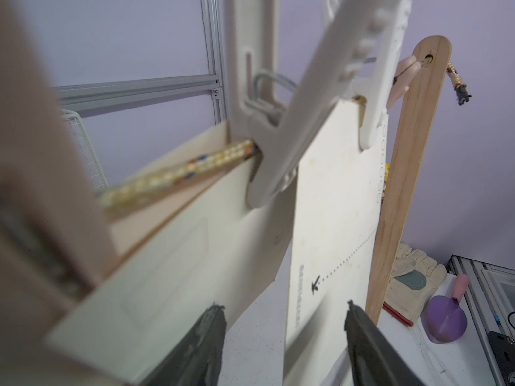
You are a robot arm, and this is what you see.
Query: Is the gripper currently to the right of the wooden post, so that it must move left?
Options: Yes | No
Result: No
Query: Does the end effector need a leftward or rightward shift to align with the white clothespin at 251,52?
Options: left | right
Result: left
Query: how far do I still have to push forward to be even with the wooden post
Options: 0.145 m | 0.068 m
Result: 0.145 m
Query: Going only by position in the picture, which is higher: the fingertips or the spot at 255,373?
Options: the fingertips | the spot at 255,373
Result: the fingertips
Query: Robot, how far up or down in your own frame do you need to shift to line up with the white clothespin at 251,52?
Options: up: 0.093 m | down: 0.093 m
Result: up: 0.093 m
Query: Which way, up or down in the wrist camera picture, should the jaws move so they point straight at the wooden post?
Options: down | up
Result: up
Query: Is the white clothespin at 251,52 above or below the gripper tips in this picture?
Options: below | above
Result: above
